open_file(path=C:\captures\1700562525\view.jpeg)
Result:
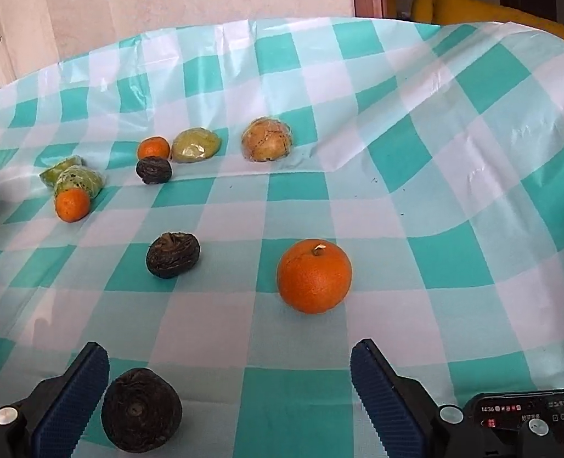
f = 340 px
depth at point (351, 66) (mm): 394
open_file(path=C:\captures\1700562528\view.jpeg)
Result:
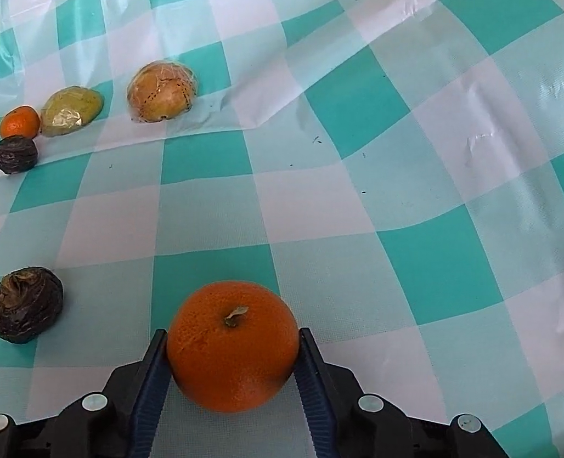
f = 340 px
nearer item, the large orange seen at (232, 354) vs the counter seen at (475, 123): large orange
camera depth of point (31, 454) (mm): 49
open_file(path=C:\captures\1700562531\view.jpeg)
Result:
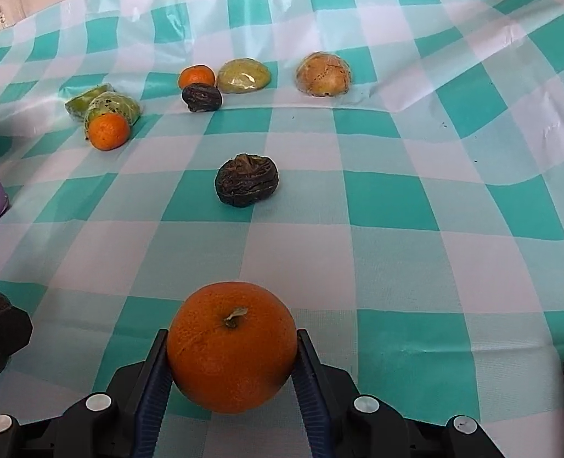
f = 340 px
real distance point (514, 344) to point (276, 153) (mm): 204
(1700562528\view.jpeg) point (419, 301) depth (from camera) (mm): 145
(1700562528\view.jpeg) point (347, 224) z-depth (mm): 178
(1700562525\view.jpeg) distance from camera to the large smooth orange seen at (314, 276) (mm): 181
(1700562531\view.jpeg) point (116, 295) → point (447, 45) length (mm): 363
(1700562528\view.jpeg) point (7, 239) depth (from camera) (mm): 159
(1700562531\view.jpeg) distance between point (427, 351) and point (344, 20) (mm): 378
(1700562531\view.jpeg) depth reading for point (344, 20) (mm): 353
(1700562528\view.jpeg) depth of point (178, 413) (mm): 105
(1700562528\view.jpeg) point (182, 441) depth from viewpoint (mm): 98
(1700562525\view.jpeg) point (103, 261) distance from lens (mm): 248
